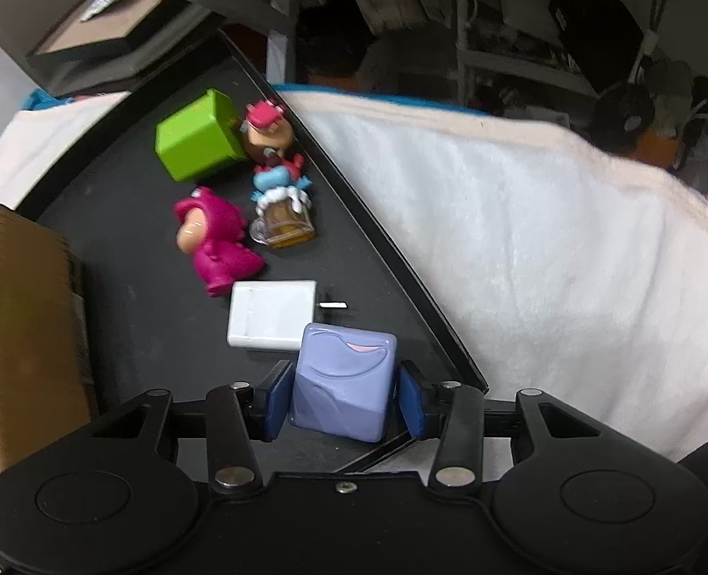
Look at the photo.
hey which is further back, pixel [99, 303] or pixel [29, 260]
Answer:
I think pixel [99, 303].
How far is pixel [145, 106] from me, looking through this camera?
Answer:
Roughly 286 mm.
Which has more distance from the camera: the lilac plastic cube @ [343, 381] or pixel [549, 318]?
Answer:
It's pixel [549, 318].
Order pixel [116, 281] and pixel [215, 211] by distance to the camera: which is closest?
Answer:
Pixel [215, 211], I think.
